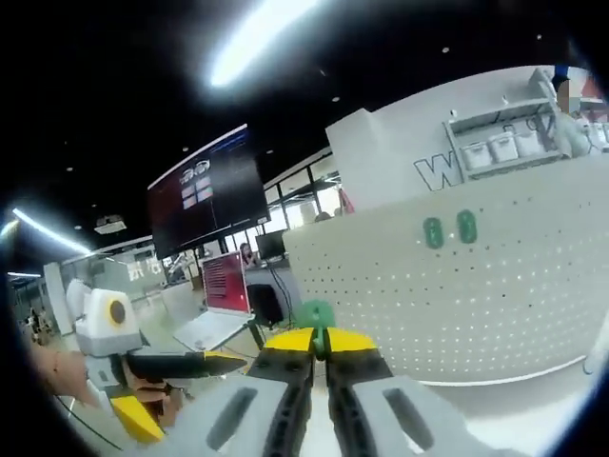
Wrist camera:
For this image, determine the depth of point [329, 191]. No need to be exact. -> It's 402 centimeters away.
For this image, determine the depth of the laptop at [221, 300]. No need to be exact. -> It's 76 centimeters away.
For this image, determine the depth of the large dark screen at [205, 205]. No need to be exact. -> It's 63 centimeters away.
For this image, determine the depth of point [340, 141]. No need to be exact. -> It's 285 centimeters away.
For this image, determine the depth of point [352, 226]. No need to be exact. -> It's 34 centimeters away.
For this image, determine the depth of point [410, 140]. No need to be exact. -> It's 234 centimeters away.
